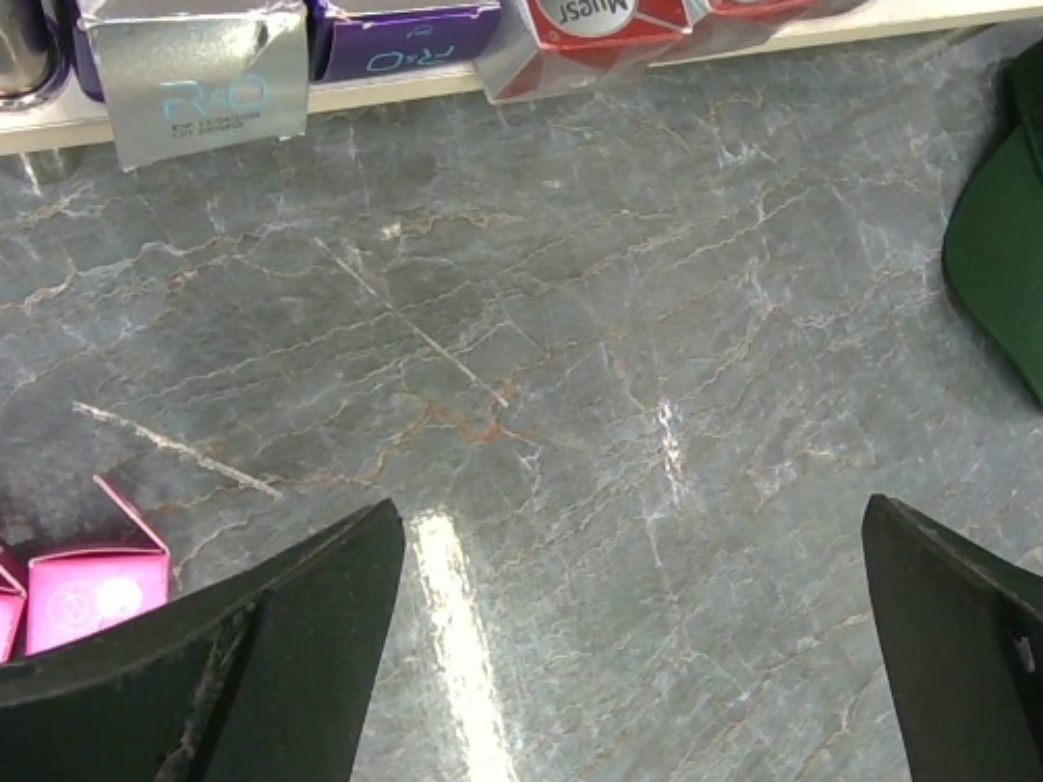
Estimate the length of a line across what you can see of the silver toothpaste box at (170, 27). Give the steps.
Real span ≈ 4.9 cm
Edges: (73, 47), (301, 1)
Apparent span = sqrt((301 - 73)^2 + (47 - 1)^2) = 233 px
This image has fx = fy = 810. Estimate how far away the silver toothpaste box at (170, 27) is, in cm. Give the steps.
Depth = focal length * real span / apparent span = 810 * 4.9 / 233 = 17.0 cm
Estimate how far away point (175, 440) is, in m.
0.26
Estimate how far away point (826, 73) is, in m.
0.42
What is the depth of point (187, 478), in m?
0.26
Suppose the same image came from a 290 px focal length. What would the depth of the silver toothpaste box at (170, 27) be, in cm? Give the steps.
Depth = focal length * real span / apparent span = 290 * 4.9 / 233 = 6.1 cm
